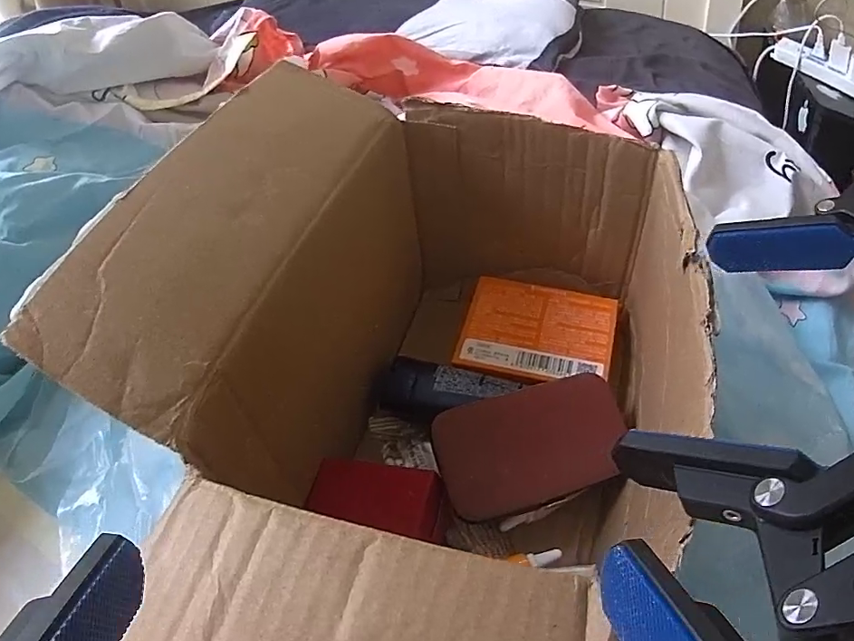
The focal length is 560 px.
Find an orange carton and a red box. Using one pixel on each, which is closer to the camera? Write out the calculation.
Orange carton: pixel (536, 322), depth ≈ 35.1 cm
Red box: pixel (379, 497), depth ≈ 27.8 cm
Comparison: 27.8 < 35.1
Closer: red box
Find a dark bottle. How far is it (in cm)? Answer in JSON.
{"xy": [447, 386], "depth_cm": 32.9}
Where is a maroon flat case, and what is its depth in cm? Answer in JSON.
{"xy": [527, 445], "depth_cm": 28.0}
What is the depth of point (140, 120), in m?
0.461
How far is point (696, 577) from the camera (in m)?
0.265
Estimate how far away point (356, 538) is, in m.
0.155
